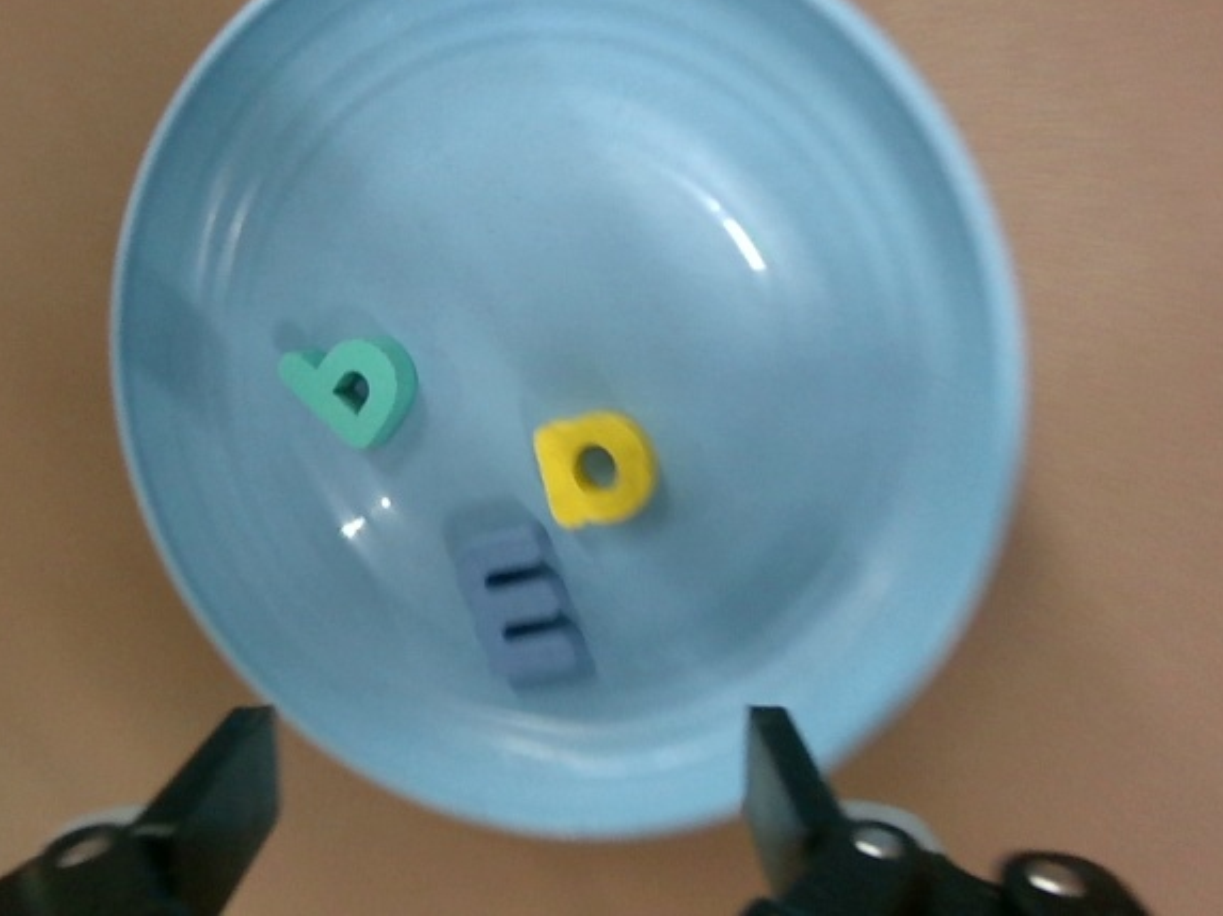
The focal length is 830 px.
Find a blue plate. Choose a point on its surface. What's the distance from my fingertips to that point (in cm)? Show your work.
Where the fingertips would meet: pixel (511, 725), depth ≈ 16.4 cm
Blue plate: pixel (568, 146), depth ≈ 17.8 cm
Ahead = object depth - fingertip depth = 17.8 - 16.4 = 1.4 cm
Right of the fingertips ≈ 1.1 cm
Down from the fingertips ≈ -12.0 cm
Total distance = √(ahead² + right² + down²) = √(1.4² + 1.1² + (-12.0)²) = 12.1 cm
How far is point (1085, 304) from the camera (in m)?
0.163
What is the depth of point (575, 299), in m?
0.185
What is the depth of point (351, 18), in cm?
17.1
